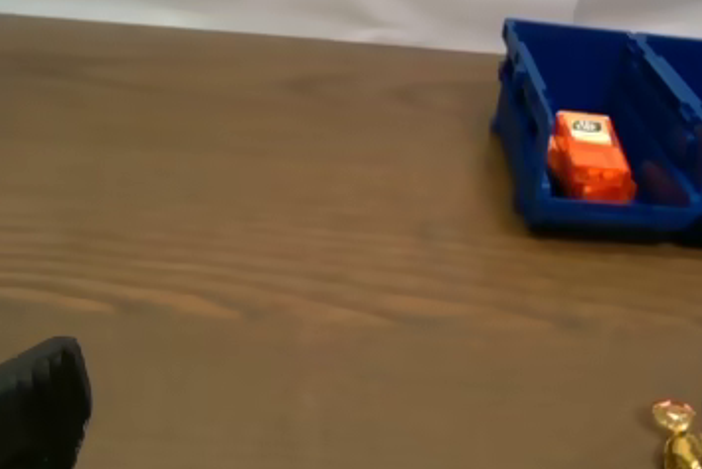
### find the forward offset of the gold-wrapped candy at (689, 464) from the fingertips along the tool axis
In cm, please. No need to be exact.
11

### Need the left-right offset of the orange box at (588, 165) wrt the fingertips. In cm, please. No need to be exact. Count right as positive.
+11

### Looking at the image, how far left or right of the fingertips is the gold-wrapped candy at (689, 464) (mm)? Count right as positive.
+119

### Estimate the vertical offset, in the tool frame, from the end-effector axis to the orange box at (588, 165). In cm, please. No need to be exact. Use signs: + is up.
-11

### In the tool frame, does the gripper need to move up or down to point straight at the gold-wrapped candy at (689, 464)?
down

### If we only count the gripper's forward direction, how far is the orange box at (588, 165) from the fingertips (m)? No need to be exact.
0.28

